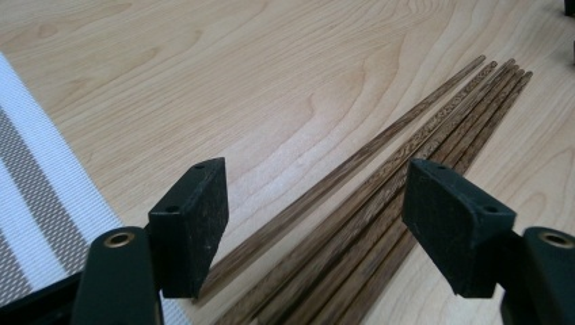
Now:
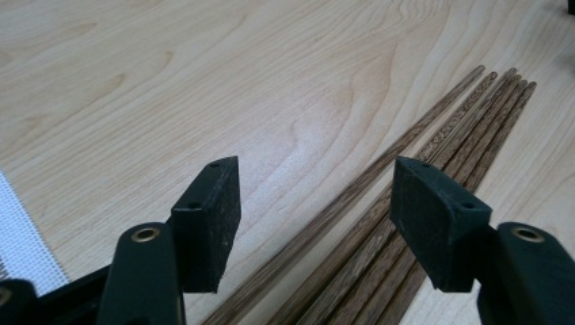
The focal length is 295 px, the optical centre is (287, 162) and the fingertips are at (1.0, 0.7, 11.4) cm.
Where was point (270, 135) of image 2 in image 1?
[289, 105]
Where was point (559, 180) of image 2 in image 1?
[550, 156]
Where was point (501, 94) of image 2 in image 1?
[499, 80]
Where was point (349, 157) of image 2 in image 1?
[361, 126]
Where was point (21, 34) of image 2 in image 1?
[64, 10]
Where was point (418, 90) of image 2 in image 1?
[424, 73]
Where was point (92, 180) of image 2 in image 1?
[132, 134]
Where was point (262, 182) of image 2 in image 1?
[283, 142]
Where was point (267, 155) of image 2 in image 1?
[287, 121]
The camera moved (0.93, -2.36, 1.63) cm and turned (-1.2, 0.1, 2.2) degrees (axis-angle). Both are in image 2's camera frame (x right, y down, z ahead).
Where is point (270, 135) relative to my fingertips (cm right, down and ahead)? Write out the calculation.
In image 1: (289, 105)
Lens distortion: small
Without the rotation = (289, 105) rotated by (1.2, -0.1, -2.2) degrees = (286, 99)
Parallax in y = 99 − 135 = -36 px
Pixels from centre = 99 − 162 = -63 px
Depth = (focal length × move down − pixels from centre × move ahead) ÷ parallax = (295 × (-2.36) − (-63) × 1.63) ÷ (-36) = (-696.2 − (-102.69)) ÷ (-36) = -593.51 ÷ (-36) = 16.5 cm
Right of the camera = (x − centre x) × depth ÷ focal length = (270 − 287) × 16.5 ÷ 295 = -1.0 cm
Down from the camera = (y − centre y) × depth ÷ focal length = (135 − 162) × 16.5 ÷ 295 = -1.5 cm
From the fingertips = (right, down, depth) − fingertips = (-1.0, -1.5, 16.5) − (1.0, 0.7, 11.4) = (-2.0, -2.2, 5.1) cm
Between the fingers? no
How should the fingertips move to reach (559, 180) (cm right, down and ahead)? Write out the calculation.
In image 1: (550, 156)
Lens distortion: small
Without the rotation = (550, 156) rotated by (1.2, -0.1, -2.2) degrees = (549, 140)
Parallax in y = 140 − 180 = -40 px
Pixels from centre = 140 − 162 = -22 px
Depth = (focal length × move down − pixels from centre × move ahead) ÷ parallax = (295 × (-2.36) − (-22) × 1.63) ÷ (-40) = (-696.2 − (-35.86)) ÷ (-40) = -660.34 ÷ (-40) = 16.5 cm
Right of the camera = (x − centre x) × depth ÷ focal length = (559 − 287) × 16.5 ÷ 295 = 15.2 cm
Down from the camera = (y − centre y) × depth ÷ focal length = (180 − 162) × 16.5 ÷ 295 = 1.0 cm
From the fingertips = (right, down, depth) − fingertips = (15.2, 1.0, 16.5) − (1.0, 0.7, 11.4) = (14.2, 0.3, 5.1) cm
Between the fingers? no
